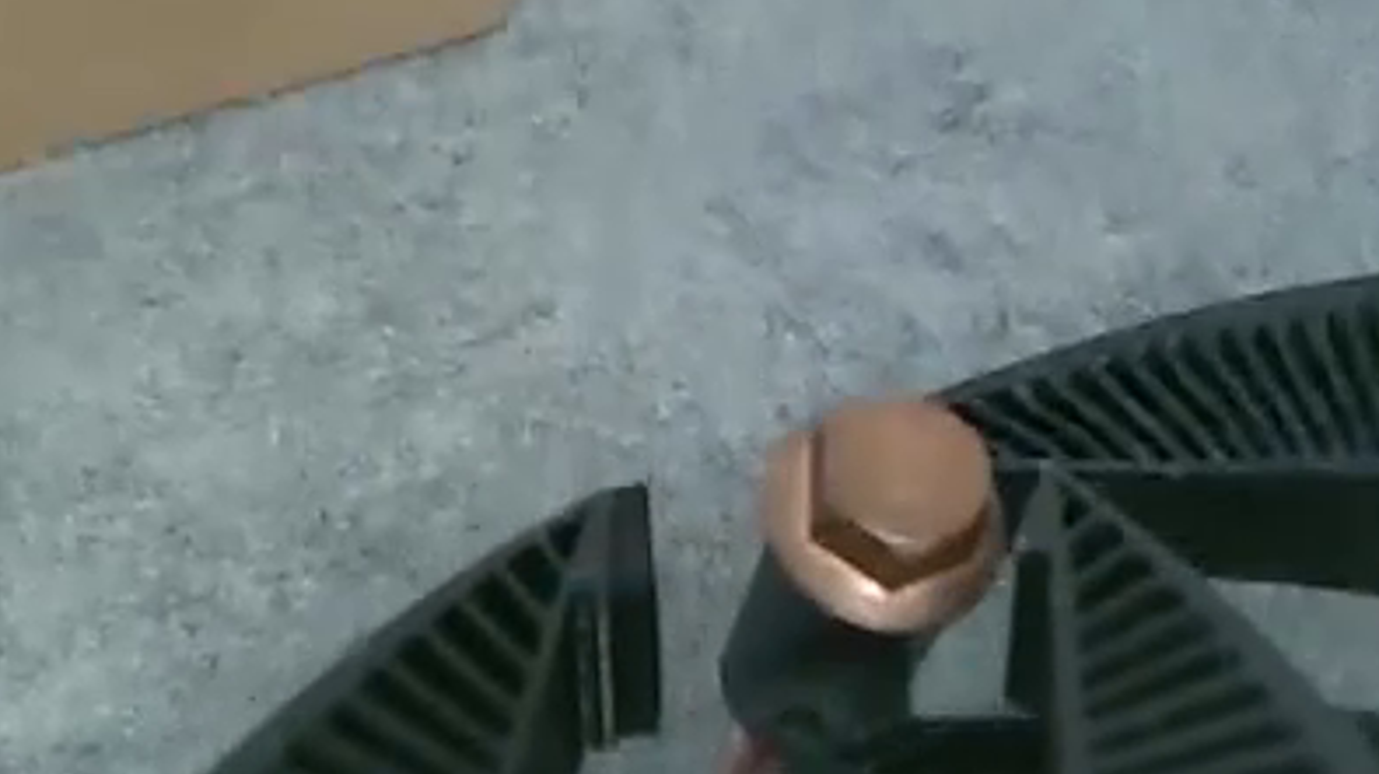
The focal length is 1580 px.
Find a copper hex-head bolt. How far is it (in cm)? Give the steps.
Pixel: (880, 506)
Edges: (858, 405), (906, 631)
Apparent span = √((906 - 858)² + (631 - 405)²) = 231 px
True span ≈ 2.0 cm
Distance = focal length × true span / apparent span = 1580 × 2.0 / 231 = 13.7 cm
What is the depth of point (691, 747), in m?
0.29
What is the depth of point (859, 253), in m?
0.39
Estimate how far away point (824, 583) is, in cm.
13.5
